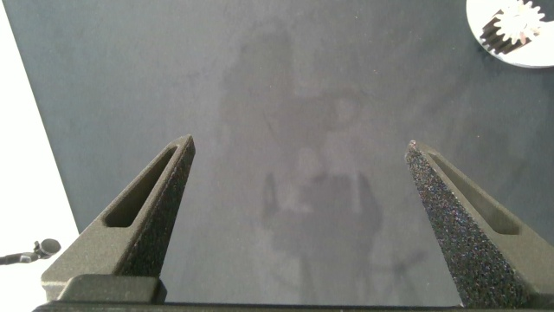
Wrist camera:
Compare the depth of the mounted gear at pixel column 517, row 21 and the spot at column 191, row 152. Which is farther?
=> The mounted gear at pixel column 517, row 21
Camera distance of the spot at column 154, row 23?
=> About 34.9 cm
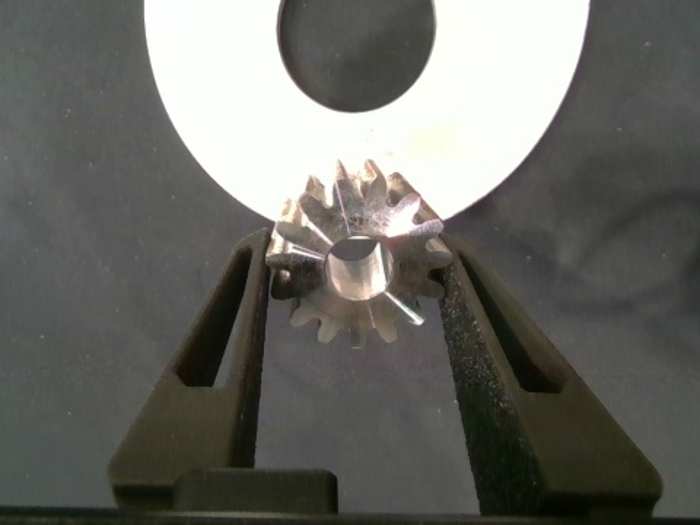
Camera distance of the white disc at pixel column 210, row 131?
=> About 16.1 cm
